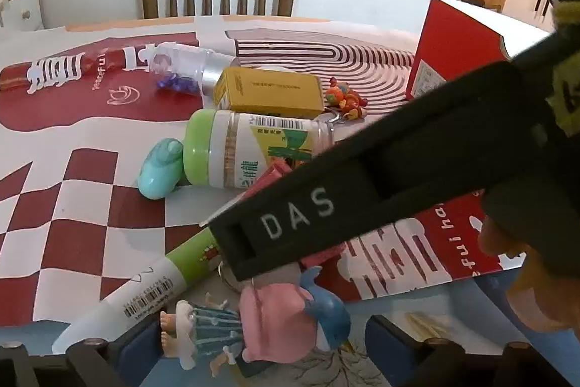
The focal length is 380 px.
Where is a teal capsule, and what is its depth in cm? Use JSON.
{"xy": [159, 167], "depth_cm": 20.0}
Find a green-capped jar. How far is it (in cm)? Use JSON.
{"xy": [249, 146], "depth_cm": 19.4}
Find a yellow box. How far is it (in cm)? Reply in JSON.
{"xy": [269, 92], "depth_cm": 23.9}
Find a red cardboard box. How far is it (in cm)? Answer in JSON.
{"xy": [455, 46], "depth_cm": 25.0}
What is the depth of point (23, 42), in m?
0.397
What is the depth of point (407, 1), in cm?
106.3
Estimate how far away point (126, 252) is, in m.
0.184
